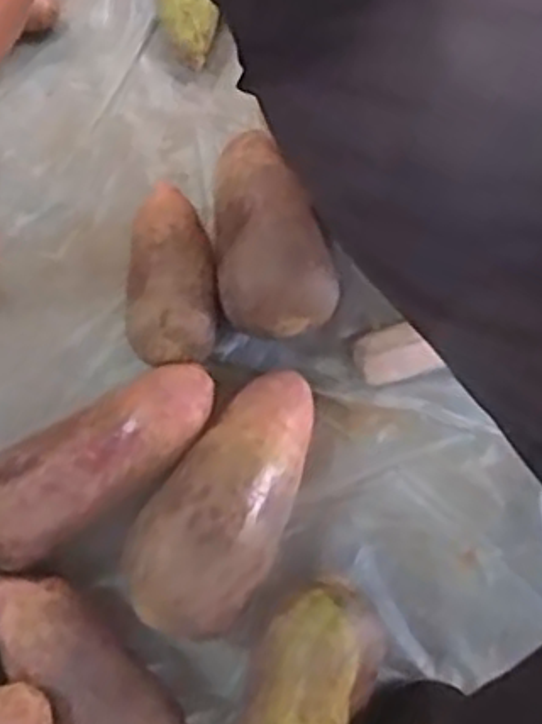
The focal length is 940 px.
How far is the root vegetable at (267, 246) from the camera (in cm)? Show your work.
Opposite edges: (232, 139), (297, 337)
Physical size ≈ 14.4 cm
Size in pixels = √((297 - 232)² + (337 - 139)²) = 208 px
Distance = focal length · physical size / size in pixels = 940 · 14.4 / 208 = 65.1 cm
